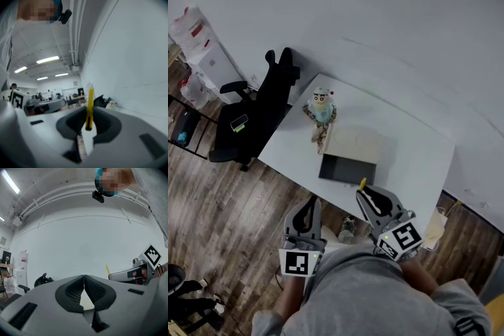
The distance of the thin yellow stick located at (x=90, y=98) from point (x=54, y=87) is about 6.36 m.
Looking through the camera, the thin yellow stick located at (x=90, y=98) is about 0.12 m away.
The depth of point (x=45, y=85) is 5.25 m.
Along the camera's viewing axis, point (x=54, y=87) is 5.43 m out.
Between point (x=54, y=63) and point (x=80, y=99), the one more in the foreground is point (x=54, y=63).
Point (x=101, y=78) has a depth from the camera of 1.09 m.
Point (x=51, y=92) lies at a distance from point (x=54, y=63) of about 3.47 m.
